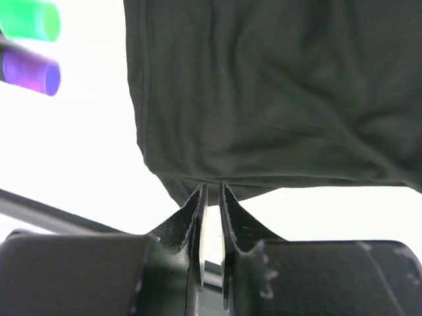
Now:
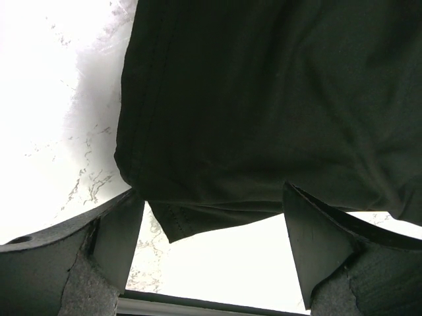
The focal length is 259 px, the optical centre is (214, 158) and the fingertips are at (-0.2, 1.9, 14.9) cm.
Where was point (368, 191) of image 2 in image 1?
[361, 161]
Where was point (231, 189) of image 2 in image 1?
[220, 166]
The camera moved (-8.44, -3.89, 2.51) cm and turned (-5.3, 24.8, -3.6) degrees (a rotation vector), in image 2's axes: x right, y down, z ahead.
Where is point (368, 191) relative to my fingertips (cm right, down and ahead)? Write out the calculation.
Same point in image 1: (361, 161)
Lens distortion: small
With the camera's turn undone = (361, 161) rotated by (5.3, -24.8, 3.6) degrees = (236, 143)
Disparity in x = 236 - 368 = -132 px
Pixels from centre = 236 - 214 = 22 px
Depth = (focal length × move right - pixels from centre × move ahead) / disparity = (259 × (-8.44) - 22 × 2.51) / (-132) = (-2185.96 - 55.22) / (-132) = -2241.18 / (-132) = 17.0 cm
Right of the camera = (x - centre x) × depth / focal length = (368 - 214) × 17.0 / 259 = 10.1 cm
Down from the camera = (y - centre y) × depth / focal length = (191 - 158) × 17.0 / 259 = 2.2 cm
Offset = (right, down, depth) - fingertips = (10.1, 2.2, 17.0) - (-0.2, 1.9, 14.9) = (10.3, 0.3, 2.1) cm
Between the fingers? no
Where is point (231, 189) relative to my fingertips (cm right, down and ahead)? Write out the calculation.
Same point in image 1: (220, 166)
Lens distortion: small
With the camera's turn undone = (220, 166) rotated by (5.3, -24.8, 3.6) degrees = (102, 138)
Disparity in x = 102 - 231 = -129 px
Pixels from centre = 102 - 214 = -112 px
Depth = (focal length × move right - pixels from centre × move ahead) / disparity = (259 × (-8.44) - (-112) × 2.51) / (-129) = (-2185.96 - (-281.12)) / (-129) = -1904.84 / (-129) = 14.8 cm
Right of the camera = (x - centre x) × depth / focal length = (231 - 214) × 14.8 / 259 = 1.0 cm
Down from the camera = (y - centre y) × depth / focal length = (189 - 158) × 14.8 / 259 = 1.8 cm
Offset = (right, down, depth) - fingertips = (1.0, 1.8, 14.8) - (-0.2, 1.9, 14.9) = (1.2, -0.1, -0.1) cm
Between the fingers? yes
